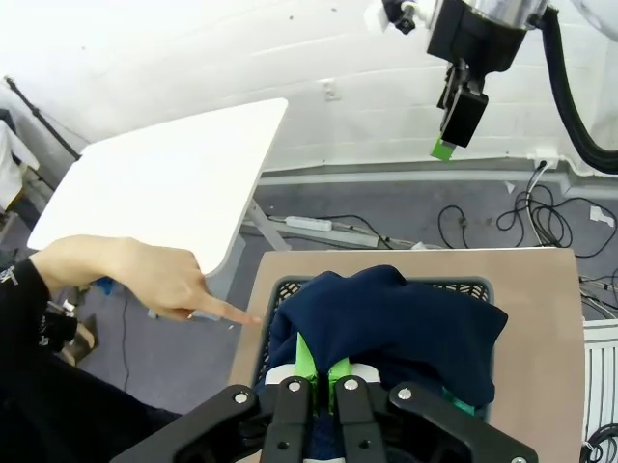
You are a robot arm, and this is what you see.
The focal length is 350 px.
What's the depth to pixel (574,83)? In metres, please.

1.045 metres

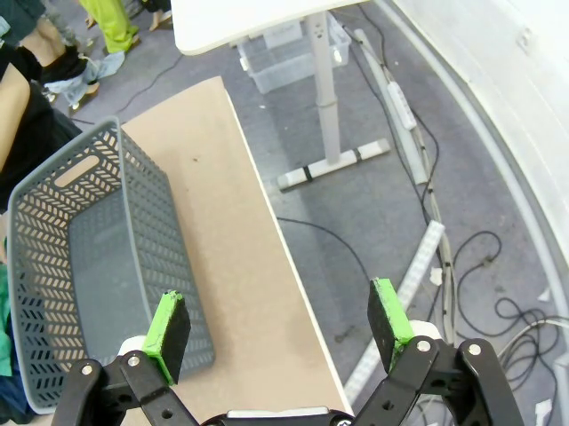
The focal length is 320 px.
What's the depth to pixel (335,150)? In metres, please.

1.227 metres

